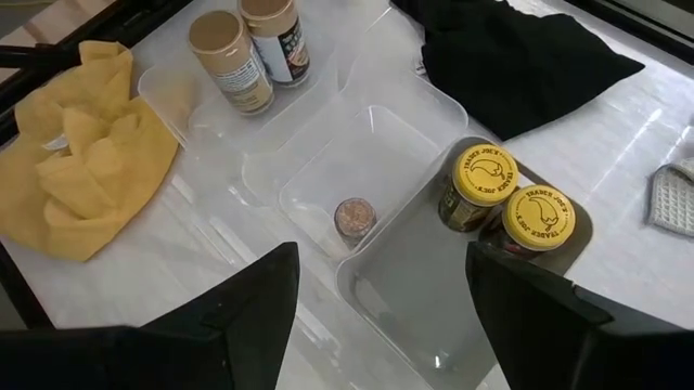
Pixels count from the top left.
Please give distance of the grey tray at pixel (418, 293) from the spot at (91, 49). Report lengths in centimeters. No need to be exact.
51
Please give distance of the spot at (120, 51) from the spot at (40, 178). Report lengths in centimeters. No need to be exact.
21
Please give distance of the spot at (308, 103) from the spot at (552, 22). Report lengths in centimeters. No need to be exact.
30
